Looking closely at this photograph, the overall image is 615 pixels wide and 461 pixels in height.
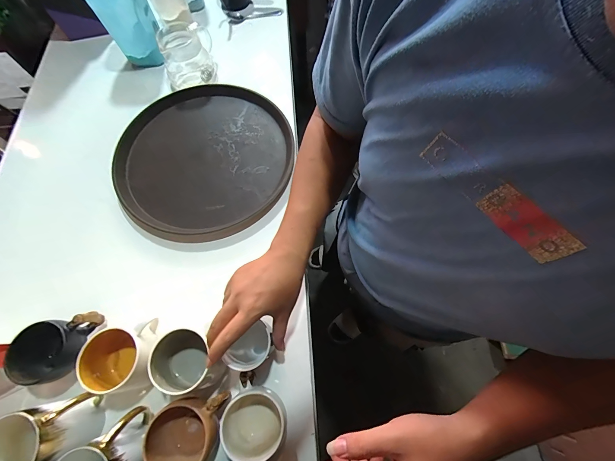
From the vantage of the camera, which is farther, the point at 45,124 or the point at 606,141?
the point at 45,124

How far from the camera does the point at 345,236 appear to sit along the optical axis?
0.459 m

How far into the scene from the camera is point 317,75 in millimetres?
348

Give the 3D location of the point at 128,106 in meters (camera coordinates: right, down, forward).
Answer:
(-0.395, -0.272, 0.602)

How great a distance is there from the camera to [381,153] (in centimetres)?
24.3

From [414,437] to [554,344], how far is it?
0.142m

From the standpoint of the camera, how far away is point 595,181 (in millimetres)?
133

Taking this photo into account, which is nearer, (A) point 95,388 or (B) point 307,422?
(A) point 95,388

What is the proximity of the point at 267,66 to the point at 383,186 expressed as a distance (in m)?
0.748

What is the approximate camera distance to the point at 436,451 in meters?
0.240

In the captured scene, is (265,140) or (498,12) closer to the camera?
(498,12)

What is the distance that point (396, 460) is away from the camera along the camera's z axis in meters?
0.242

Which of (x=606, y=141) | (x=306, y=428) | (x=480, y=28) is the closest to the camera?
(x=606, y=141)

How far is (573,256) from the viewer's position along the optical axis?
0.515 ft

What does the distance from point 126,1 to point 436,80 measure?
0.650 meters

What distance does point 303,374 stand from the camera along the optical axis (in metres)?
0.411

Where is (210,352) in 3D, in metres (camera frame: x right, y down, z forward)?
(-0.108, 0.136, 0.305)

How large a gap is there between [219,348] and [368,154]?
0.260 m

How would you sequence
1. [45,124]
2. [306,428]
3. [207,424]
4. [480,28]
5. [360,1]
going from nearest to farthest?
[480,28], [360,1], [207,424], [306,428], [45,124]

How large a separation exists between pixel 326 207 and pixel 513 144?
9.78 inches

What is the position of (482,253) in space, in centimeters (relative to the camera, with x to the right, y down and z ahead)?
(13.1, 1.7, 20.5)

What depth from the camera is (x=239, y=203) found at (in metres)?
0.509

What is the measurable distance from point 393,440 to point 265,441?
0.196m
